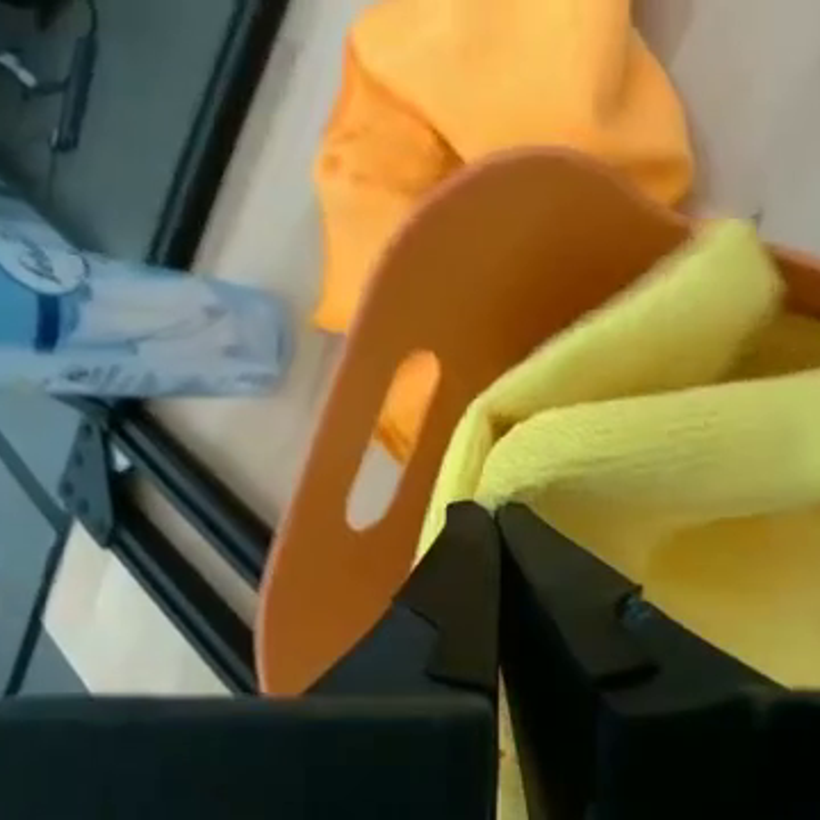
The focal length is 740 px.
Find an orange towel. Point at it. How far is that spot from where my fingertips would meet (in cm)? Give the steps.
Where the fingertips would meet: pixel (484, 547), depth ~ 11.0 cm
Orange towel: pixel (479, 76), depth ~ 25.2 cm
Ahead = object depth - fingertip depth = 25.2 - 11.0 = 14.2 cm
Right of the fingertips ~ 1.2 cm
Down from the fingertips ~ -13.6 cm
Distance = sqrt(ahead**2 + right**2 + down**2) = sqrt(14.2**2 + 1.2**2 + (-13.6)**2) = 19.7 cm
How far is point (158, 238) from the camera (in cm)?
41.1
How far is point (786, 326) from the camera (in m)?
0.218
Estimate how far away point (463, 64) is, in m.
0.256
